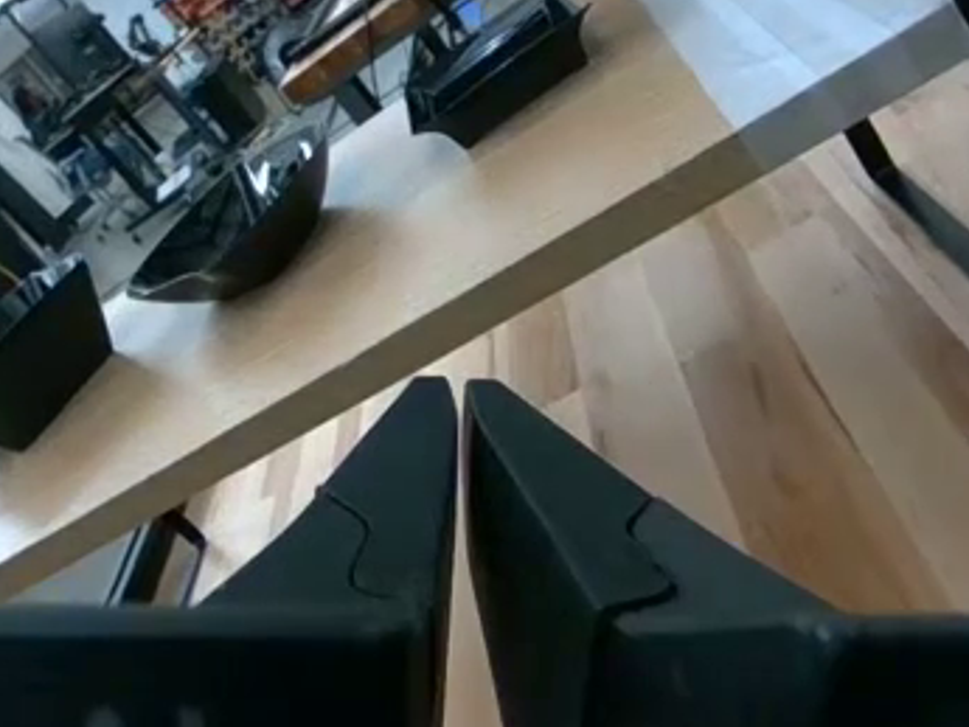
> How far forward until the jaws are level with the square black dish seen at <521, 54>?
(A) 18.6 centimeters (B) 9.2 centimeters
A
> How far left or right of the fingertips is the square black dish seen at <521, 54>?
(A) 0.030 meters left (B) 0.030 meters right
B
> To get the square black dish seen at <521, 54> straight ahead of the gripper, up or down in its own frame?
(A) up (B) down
A
